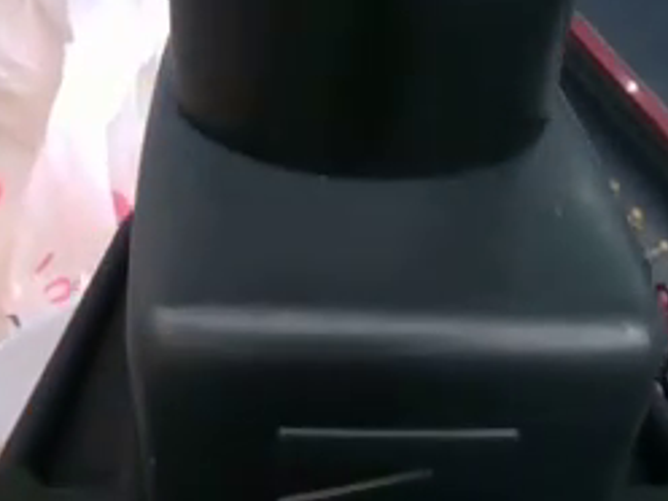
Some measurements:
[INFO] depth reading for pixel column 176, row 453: 6.0 centimeters
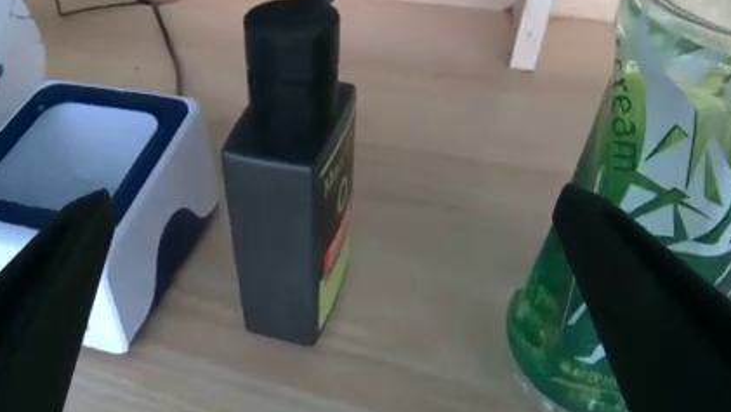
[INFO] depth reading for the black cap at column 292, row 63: 17.5 centimeters
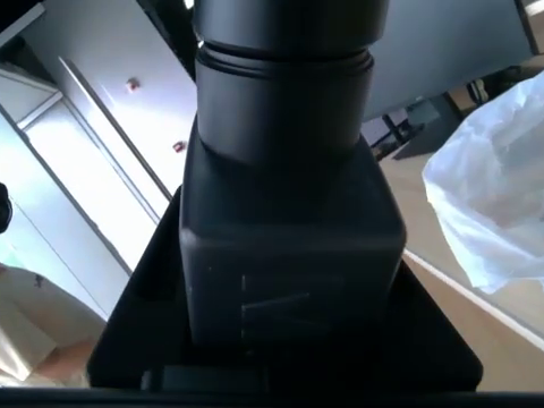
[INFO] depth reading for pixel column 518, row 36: 69.5 centimeters
